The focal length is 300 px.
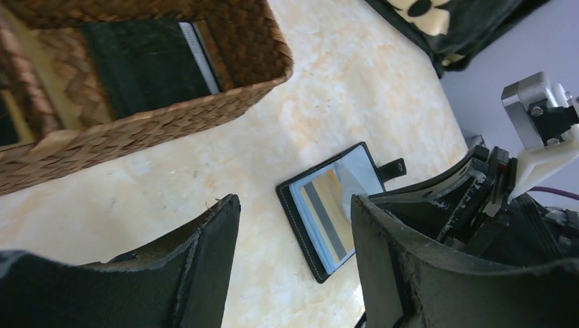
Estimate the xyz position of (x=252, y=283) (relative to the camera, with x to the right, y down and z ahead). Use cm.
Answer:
(-3.5, 10.1, 24.8)

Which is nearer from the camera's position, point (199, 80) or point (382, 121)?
point (199, 80)

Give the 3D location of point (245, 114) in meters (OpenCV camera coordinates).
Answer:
(-0.046, -0.047, 0.278)

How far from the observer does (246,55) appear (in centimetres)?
25.1

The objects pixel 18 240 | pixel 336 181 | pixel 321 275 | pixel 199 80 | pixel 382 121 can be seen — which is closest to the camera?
pixel 18 240

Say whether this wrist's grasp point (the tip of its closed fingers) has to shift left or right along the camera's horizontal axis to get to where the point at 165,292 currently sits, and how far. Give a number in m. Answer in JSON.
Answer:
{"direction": "left", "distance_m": 0.029}

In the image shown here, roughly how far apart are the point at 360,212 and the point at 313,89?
242 mm

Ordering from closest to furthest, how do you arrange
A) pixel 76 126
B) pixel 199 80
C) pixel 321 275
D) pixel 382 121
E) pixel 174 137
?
pixel 76 126, pixel 174 137, pixel 199 80, pixel 321 275, pixel 382 121

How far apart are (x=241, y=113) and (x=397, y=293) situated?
0.199 metres

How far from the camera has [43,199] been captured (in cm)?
17.5

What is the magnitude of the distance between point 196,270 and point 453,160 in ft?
1.846

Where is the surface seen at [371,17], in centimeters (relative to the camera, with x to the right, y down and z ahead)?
(12.1, -23.2, 46.4)

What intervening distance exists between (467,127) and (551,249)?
548mm

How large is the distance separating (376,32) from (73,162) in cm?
44.7

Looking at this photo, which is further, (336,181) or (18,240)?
(336,181)

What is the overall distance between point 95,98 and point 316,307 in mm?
257

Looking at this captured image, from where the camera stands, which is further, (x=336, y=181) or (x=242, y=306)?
(x=336, y=181)

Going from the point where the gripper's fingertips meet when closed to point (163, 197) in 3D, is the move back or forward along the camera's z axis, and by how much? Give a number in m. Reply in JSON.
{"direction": "forward", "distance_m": 0.069}

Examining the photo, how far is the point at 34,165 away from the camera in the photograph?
13.1 centimetres

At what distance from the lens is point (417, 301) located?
0.228 ft

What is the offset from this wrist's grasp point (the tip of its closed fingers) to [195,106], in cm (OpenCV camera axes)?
(-5.7, -5.2, 1.9)

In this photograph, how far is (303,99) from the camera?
1.087 ft

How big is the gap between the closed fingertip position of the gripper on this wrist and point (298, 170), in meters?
0.157

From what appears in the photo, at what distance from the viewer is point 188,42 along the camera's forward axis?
247mm

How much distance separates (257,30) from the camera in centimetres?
22.8

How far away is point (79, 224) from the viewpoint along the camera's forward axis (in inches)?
7.23

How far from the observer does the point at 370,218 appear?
11.1 cm
